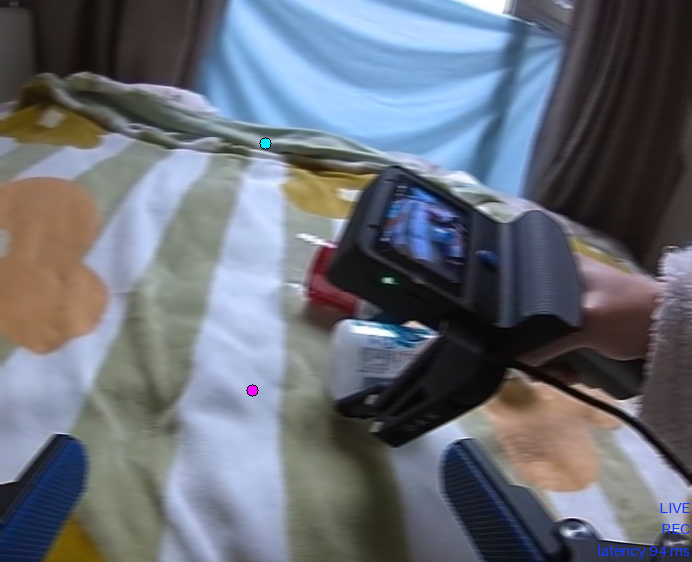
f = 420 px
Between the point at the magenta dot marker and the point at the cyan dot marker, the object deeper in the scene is the point at the cyan dot marker.
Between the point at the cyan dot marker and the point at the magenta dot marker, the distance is 587 mm.
